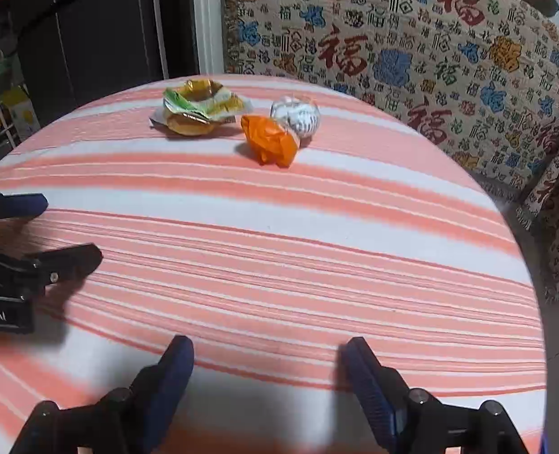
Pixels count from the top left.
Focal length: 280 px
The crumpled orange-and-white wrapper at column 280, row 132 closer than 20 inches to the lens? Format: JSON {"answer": true}
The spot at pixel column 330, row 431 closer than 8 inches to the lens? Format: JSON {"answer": true}
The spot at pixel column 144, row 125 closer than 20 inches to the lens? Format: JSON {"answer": true}
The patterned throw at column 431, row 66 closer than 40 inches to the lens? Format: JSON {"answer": true}
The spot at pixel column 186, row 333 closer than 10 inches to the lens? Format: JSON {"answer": true}
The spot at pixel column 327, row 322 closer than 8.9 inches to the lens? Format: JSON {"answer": true}
